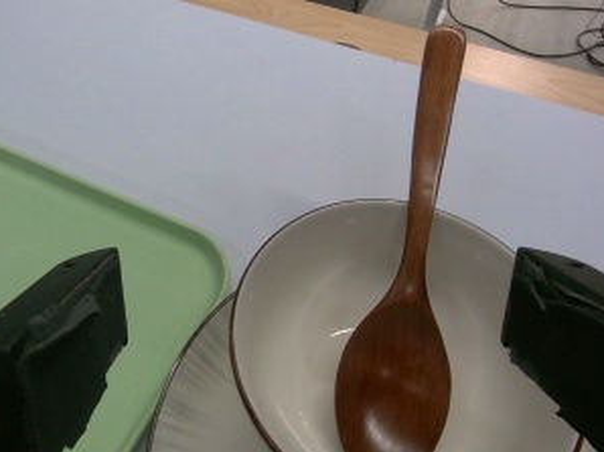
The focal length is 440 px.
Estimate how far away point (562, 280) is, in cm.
8.1
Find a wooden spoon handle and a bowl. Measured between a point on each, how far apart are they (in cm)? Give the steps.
Wooden spoon handle: at (446, 39), depth ≈ 18.4 cm
Bowl: at (317, 278), depth ≈ 18.8 cm
Difference across the image ≈ 11.5 cm
Depth difference = 18.8 − 18.4 = 0.4 cm
Distance = √(difference across the image² + depth difference²) = √(11.5² + 0.4²) = 11.5 cm
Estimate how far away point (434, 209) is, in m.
0.179
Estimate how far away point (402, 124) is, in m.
0.319
